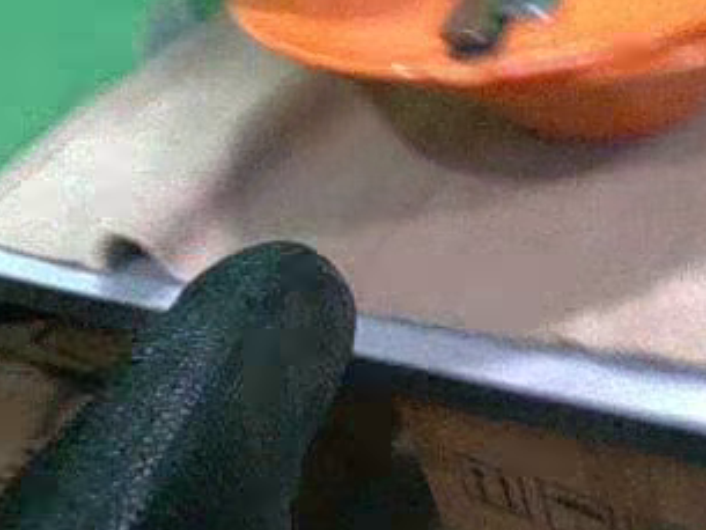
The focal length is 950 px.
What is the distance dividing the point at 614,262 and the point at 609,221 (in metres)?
0.02

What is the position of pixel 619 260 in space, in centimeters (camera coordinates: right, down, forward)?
(7.8, -0.1, 27.0)

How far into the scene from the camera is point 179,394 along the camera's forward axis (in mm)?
73

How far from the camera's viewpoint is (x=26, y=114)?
43.9 centimetres

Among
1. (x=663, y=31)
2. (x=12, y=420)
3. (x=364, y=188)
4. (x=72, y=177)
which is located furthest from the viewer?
(x=12, y=420)

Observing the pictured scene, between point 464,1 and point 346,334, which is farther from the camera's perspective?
point 464,1

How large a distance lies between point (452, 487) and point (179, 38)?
32.2cm

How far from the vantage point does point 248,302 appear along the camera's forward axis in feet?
0.28

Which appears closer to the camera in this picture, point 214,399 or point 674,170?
point 214,399

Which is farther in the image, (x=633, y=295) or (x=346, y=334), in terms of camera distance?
(x=633, y=295)

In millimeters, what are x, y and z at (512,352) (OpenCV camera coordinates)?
(44, 24, 259)

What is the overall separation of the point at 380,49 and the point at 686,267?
109 mm

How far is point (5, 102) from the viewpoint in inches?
17.02

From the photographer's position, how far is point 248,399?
0.08 m

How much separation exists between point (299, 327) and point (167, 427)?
23mm

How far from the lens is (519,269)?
0.28 meters

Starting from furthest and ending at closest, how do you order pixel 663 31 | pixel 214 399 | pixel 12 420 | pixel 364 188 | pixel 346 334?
pixel 12 420
pixel 364 188
pixel 663 31
pixel 346 334
pixel 214 399

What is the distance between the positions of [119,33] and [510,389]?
11.64 inches

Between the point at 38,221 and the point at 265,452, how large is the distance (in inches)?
12.99

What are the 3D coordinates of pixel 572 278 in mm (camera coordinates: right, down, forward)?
(64, 4, 270)

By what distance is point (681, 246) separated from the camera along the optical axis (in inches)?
10.46

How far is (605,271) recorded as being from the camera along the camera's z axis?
26.8 centimetres

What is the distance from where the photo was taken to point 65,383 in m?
0.57
